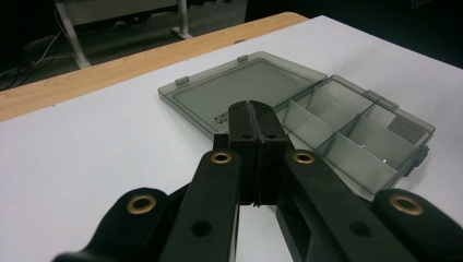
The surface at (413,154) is 1.6 inches above the table.
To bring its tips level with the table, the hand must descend 5.0 inches.
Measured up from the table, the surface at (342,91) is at 1.4 inches.
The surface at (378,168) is 1.4 inches above the table.
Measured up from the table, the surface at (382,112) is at 1.2 inches.
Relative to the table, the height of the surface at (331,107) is 1.2 inches.
